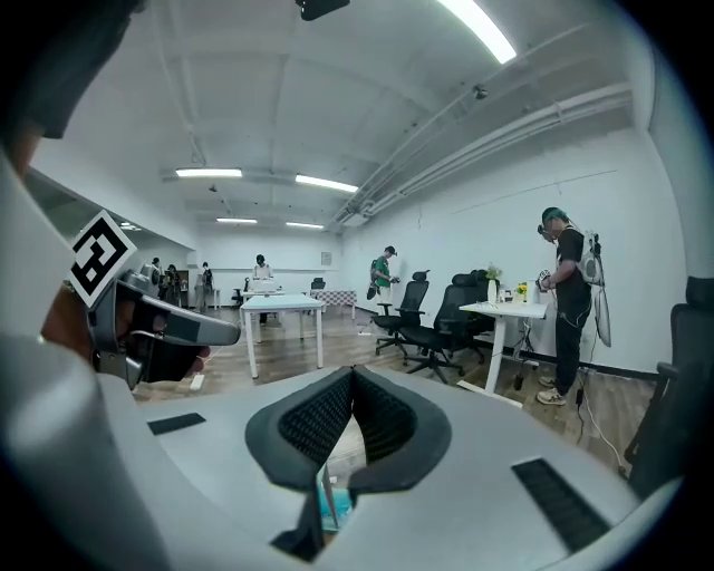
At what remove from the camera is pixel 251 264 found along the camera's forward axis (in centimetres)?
540.5

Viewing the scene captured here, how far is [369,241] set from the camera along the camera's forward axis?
489.5 centimetres

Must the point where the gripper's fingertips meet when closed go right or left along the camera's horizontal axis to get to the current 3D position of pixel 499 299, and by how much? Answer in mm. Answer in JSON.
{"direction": "right", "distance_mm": 1309}

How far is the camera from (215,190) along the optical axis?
2.570 meters

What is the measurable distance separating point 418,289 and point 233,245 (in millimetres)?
6005

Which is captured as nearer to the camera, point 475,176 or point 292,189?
point 475,176

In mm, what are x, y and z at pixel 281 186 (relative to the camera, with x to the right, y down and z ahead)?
(-1815, -2411, 3706)

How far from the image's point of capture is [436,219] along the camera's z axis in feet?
9.220

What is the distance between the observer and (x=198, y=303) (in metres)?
4.108

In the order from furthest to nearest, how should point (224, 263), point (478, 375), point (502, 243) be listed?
point (224, 263), point (502, 243), point (478, 375)

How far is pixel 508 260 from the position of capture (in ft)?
5.703

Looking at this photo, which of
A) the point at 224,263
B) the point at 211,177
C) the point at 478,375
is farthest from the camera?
the point at 224,263

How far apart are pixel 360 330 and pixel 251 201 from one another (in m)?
4.620

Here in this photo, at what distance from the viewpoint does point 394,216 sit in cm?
392.1

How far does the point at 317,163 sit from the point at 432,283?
3.429 metres

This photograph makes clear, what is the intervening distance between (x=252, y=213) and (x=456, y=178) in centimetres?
526.9

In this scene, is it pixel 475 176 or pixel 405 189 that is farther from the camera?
pixel 405 189

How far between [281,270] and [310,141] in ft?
14.411

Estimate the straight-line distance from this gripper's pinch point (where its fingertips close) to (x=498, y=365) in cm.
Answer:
147.3

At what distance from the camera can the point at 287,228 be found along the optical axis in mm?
5891

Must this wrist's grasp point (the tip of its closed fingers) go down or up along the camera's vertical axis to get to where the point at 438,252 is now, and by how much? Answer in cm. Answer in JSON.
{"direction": "up", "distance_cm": 59.4}

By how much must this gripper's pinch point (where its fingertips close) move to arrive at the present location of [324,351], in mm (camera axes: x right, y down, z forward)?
(-402, 884, 2070)

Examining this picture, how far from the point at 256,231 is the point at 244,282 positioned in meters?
1.871

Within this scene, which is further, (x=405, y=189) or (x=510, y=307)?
(x=405, y=189)

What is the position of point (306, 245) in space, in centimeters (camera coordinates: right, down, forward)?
(-182.8, -141.3, 621.8)

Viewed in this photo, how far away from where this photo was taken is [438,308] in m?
2.789

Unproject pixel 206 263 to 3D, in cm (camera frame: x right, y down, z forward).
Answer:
(-495.1, -64.6, 460.1)
